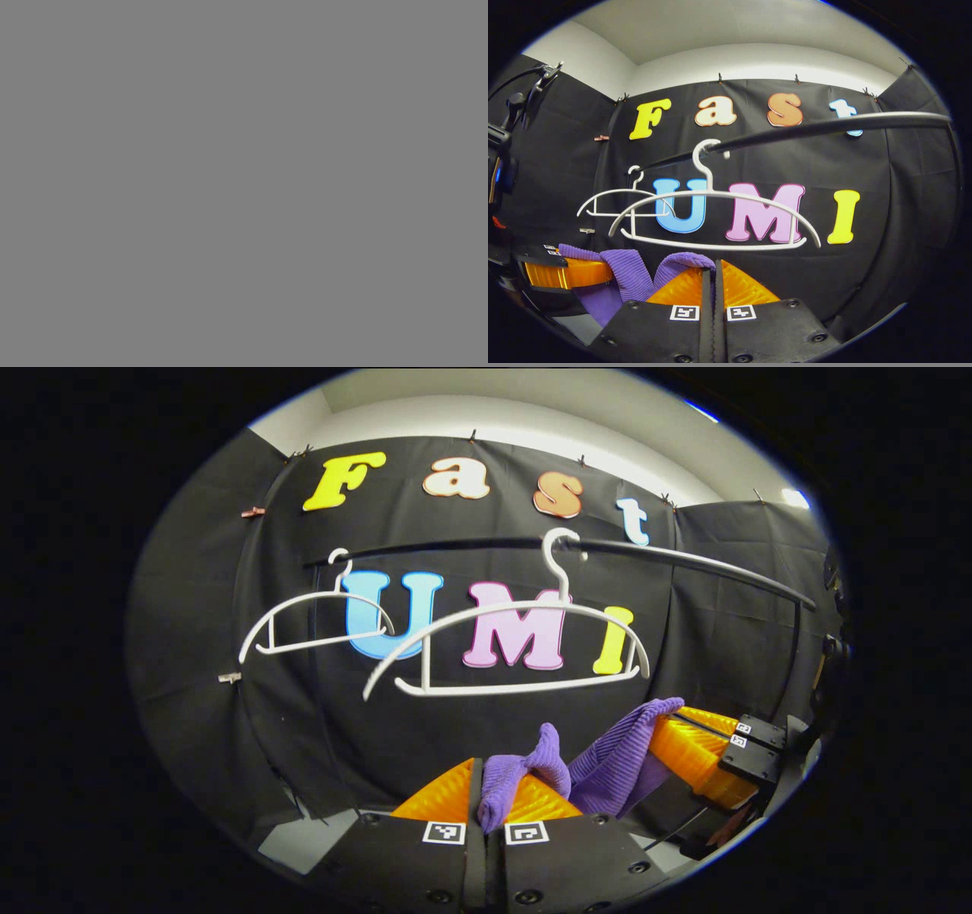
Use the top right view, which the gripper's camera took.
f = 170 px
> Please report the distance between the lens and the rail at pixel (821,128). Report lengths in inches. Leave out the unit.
6.0
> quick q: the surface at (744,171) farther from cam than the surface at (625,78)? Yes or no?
No
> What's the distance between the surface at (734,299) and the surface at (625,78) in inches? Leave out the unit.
88.2
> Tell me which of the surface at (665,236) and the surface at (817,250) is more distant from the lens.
surface at (665,236)
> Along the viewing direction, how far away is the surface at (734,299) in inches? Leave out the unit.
2.9
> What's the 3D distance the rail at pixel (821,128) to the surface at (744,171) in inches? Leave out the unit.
25.2
